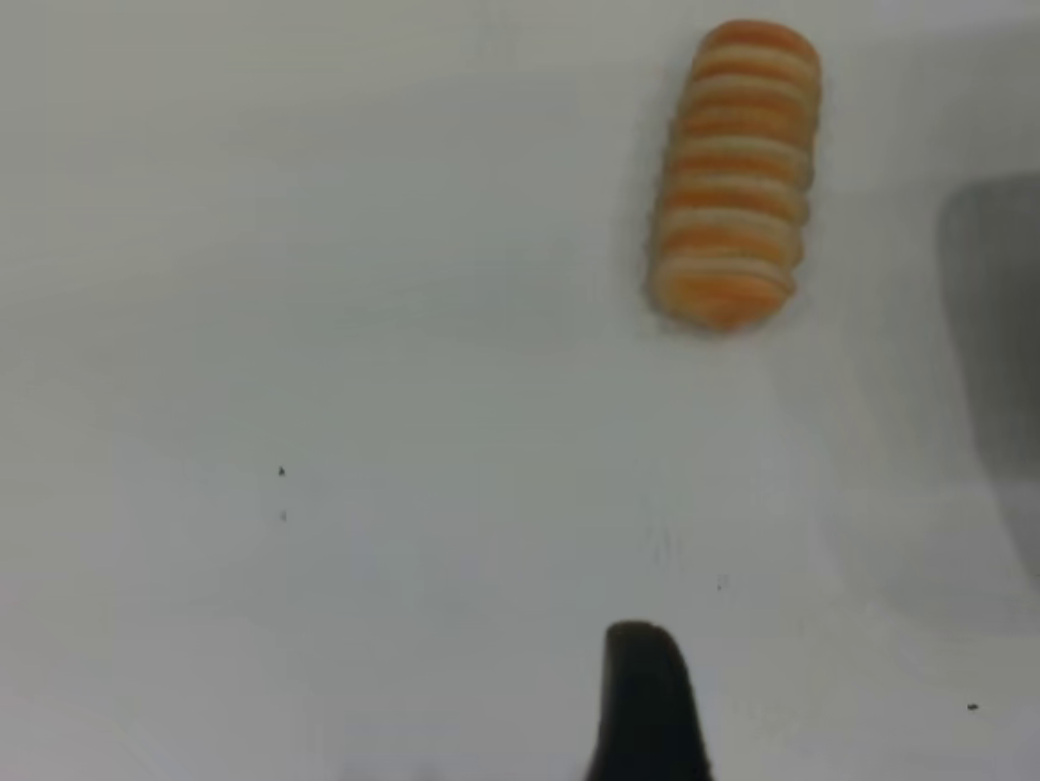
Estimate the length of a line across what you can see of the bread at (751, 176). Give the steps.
Actual span ≈ 6.1 cm
Endpoints: (666, 165), (808, 185)
Span in the image = √((808 − 666)² + (185 − 165)²) = 143 px
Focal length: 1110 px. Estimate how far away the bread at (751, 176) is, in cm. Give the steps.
Depth = focal length × actual span / span in the image = 1110 × 6.1 / 143 = 47.3 cm
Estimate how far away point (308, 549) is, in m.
0.471
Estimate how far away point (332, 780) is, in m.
0.441
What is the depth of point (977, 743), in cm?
43.8
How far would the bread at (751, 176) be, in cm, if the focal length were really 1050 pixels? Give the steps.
Depth = focal length × actual span / span in the image = 1050 × 6.1 / 143 = 44.8 cm
